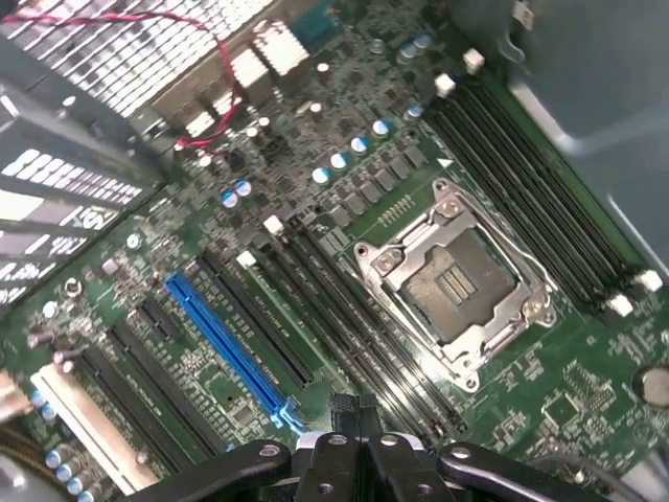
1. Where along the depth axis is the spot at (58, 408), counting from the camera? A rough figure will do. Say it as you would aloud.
twenty-one centimetres
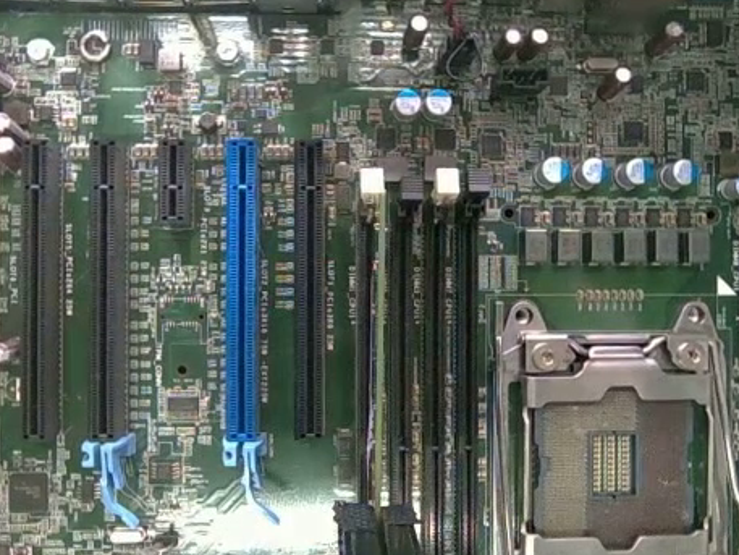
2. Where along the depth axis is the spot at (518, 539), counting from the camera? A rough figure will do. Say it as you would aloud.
twenty centimetres
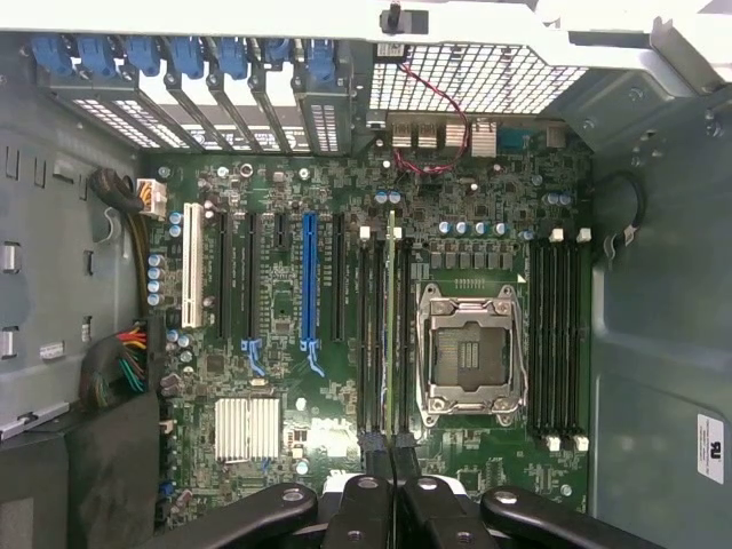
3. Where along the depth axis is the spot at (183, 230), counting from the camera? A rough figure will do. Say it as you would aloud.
thirty-one centimetres
